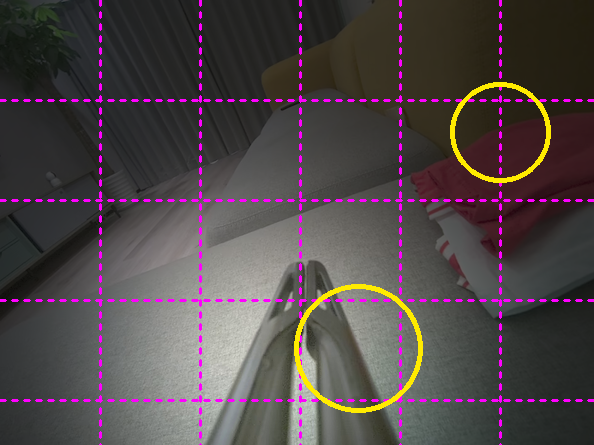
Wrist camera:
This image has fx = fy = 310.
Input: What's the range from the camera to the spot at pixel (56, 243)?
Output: Estimated at 7.3 feet.
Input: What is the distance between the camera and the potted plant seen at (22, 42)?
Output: The depth is 8.6 feet.
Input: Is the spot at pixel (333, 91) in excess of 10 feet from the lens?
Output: No
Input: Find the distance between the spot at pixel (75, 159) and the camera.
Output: The depth is 10.4 feet.
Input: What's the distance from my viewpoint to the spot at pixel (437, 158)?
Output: Its depth is about 2.0 feet.
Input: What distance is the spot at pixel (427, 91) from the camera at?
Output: About 2.2 feet from the camera.
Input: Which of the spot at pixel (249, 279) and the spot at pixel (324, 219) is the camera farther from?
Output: That's the spot at pixel (324, 219).
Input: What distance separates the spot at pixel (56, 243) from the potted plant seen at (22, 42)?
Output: Close to 5.9 feet.
